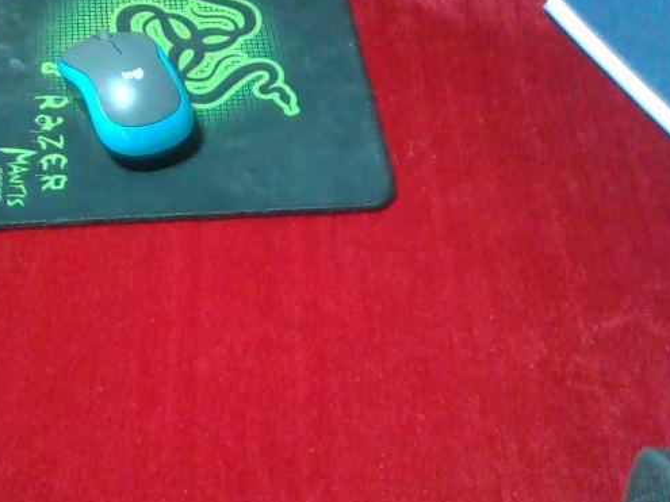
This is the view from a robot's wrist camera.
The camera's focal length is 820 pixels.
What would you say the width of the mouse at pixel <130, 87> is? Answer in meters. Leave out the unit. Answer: 0.053
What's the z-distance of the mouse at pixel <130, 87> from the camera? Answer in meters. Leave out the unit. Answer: 0.431
